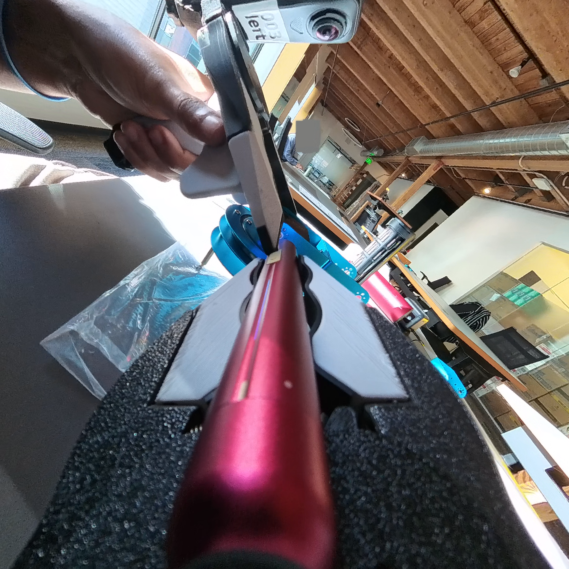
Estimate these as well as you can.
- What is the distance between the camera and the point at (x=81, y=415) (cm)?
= 11.7
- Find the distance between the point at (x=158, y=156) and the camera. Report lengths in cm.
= 18.5
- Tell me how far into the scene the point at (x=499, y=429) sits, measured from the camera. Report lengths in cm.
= 318.7
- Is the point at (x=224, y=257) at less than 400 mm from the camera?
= yep
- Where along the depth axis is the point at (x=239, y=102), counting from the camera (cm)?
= 12.6
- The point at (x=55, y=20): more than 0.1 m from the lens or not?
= yep
